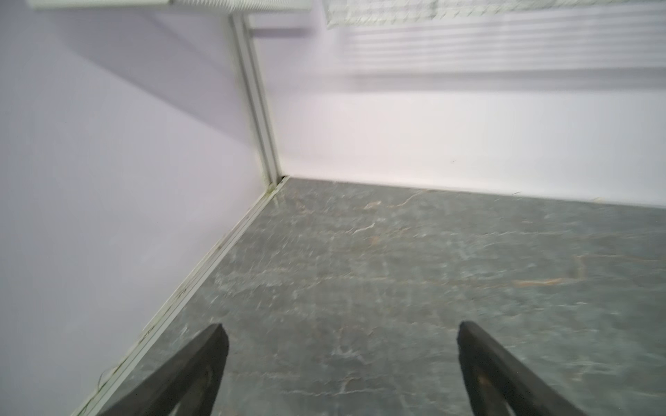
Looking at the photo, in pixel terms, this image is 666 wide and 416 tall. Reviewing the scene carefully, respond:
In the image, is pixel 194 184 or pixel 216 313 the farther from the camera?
pixel 194 184

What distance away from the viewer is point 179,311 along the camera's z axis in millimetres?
295

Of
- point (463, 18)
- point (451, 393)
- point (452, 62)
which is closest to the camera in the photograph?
point (451, 393)

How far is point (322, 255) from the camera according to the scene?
352 millimetres

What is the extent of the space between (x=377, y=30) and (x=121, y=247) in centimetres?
47.1

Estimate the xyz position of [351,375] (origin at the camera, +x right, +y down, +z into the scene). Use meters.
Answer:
(0.014, 0.155, 0.227)

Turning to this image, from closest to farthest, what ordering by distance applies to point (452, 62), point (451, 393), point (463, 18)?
point (451, 393), point (463, 18), point (452, 62)

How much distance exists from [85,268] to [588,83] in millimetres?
700

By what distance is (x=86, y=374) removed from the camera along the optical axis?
267 mm

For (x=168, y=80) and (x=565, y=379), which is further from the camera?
(x=168, y=80)

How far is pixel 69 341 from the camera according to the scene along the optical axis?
0.252 m

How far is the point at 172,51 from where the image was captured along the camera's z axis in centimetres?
33.1

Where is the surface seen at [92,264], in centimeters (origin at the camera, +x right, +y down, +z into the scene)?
(-27.7, 6.4, 26.5)

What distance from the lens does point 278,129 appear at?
0.516 metres

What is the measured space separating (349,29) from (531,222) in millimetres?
417

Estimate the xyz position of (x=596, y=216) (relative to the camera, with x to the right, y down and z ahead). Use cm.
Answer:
(41.0, 1.8, 37.0)

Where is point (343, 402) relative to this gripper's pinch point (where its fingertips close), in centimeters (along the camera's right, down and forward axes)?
(0.7, 11.6, 11.7)

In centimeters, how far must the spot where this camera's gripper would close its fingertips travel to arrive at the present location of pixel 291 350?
18.8

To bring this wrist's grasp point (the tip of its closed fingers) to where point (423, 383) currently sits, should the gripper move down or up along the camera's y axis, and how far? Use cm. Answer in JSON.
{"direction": "down", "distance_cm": 10.5}

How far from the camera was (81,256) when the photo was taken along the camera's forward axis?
0.839 ft

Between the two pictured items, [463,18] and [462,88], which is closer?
[463,18]

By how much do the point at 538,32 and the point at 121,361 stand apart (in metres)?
0.701

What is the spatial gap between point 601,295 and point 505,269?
3.65 inches

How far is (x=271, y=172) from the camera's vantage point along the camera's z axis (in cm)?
55.5

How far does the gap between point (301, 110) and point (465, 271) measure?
1.304 feet

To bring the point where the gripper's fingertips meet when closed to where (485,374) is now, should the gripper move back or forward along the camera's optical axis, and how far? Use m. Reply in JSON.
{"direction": "back", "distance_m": 0.018}

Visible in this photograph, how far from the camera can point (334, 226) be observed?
40.1 cm
